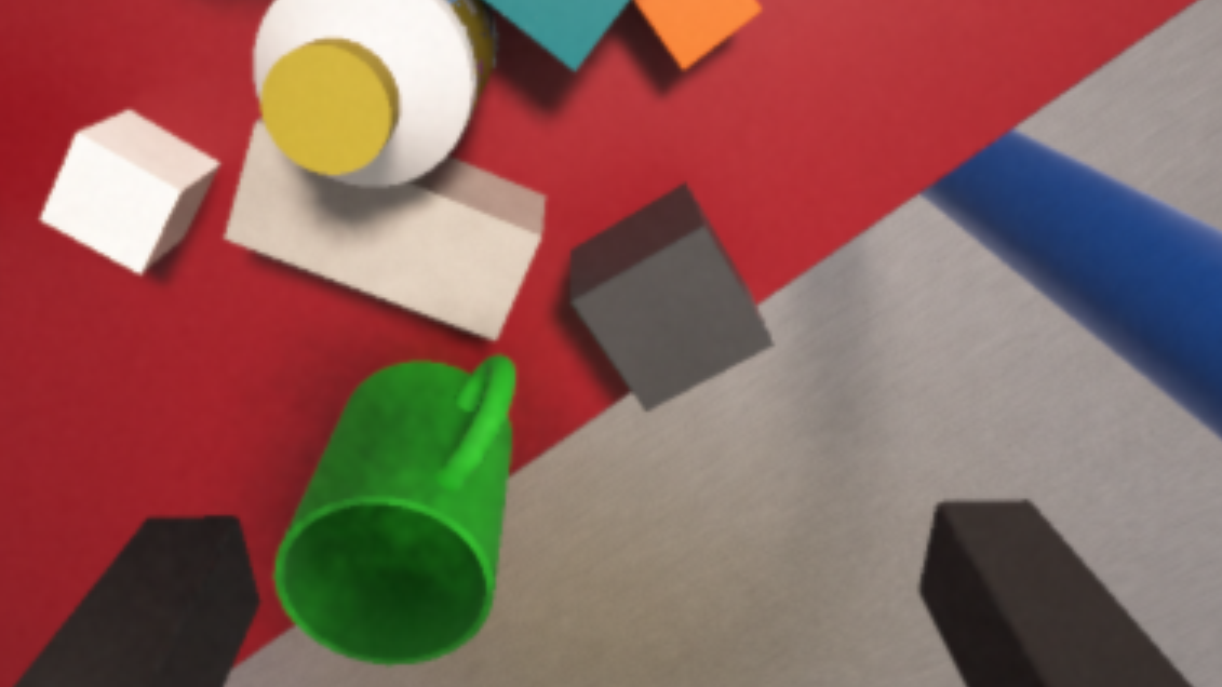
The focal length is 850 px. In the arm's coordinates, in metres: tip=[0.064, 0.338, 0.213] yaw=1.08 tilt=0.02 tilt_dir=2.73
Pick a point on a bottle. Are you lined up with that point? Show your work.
Bottle: pixel (374, 79)
Spot straight below the gripper: (578, 77)
Error right in the image ≈ -0.047 m
Error up in the image ≈ 0.022 m
Image right, in the arm's axes = (cos(yaw), sin(yaw)) = (cos(1.08), sin(1.08)) = (0.471, 0.882)
Image up, in the arm's axes = (-sin(yaw), cos(yaw)) = (-0.882, 0.471)
Move = error right × image right + error up × image up = -0.047 × (0.471, 0.882) + 0.022 × (-0.882, 0.471) = (-0.042, -0.031) m
Goal = tip + move = (0.064, 0.338) + (-0.042, -0.031) = (0.022, 0.307) m
Length of the move = √((-0.042)² + (-0.031)²) = 0.052 m
Lined up (within 0.02 m)? 0.052 ≥ 0.02, so no
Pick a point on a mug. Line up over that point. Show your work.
Mug: pixel (400, 555)
Spot straight below the gripper: (578, 77)
Error right in the image ≈ -0.081 m
Error up in the image ≈ -0.191 m
Image right, in the arm's axes = (cos(yaw), sin(yaw)) = (cos(1.08), sin(1.08)) = (0.471, 0.882)
Image up, in the arm's axes = (-sin(yaw), cos(yaw)) = (-0.882, 0.471)
Move = error right × image right + error up × image up = -0.081 × (0.471, 0.882) + (-0.191) × (-0.882, 0.471) = (0.130, -0.161) m
Goal = tip + move = (0.064, 0.338) + (0.130, -0.161) = (0.194, 0.177) m
Length of the move = √(0.130² + (-0.161)²) = 0.207 m
Lined up before the move (within 0.02 m)? 0.207 ≥ 0.02, so no
